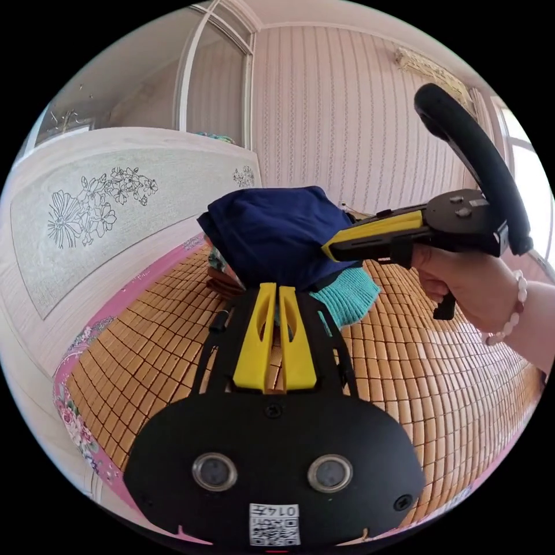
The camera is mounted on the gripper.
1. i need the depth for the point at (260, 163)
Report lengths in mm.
1516 mm
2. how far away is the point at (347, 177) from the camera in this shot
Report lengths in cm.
140.0 cm
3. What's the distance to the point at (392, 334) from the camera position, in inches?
12.4 in
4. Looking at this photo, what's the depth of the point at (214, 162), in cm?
84.7 cm
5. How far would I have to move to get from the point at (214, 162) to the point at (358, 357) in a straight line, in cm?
124.8 cm
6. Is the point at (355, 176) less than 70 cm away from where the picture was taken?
no
